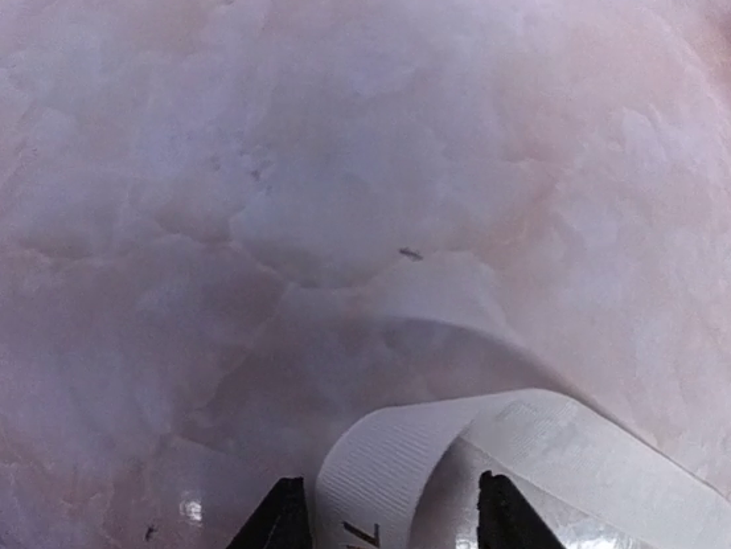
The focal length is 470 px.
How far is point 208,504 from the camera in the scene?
0.313ft

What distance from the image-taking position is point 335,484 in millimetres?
93

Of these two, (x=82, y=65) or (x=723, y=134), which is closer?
(x=82, y=65)

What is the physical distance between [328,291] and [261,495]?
1.96 inches

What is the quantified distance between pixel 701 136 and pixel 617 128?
3.8 centimetres

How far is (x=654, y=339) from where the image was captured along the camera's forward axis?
11.3 centimetres

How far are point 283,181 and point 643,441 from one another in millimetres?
118

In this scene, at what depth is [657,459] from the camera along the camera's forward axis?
0.360 feet

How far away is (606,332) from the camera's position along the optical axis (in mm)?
111

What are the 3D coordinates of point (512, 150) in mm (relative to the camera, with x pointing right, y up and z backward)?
(37, 32, -112)

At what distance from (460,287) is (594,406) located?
0.049m

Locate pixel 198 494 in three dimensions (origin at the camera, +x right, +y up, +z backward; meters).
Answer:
(-0.039, -0.051, -0.096)

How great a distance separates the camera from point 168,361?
0.098 metres

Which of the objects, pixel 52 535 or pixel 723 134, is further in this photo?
pixel 723 134

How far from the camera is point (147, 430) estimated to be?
9.5 cm

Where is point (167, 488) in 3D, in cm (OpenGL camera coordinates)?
(-4.7, -5.0, -9.5)

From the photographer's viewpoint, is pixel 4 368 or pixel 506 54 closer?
pixel 4 368

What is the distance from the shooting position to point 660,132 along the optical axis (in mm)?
119

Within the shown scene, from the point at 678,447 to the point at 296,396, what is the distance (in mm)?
112

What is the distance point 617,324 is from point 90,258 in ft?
0.439

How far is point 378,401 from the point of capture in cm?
10.2
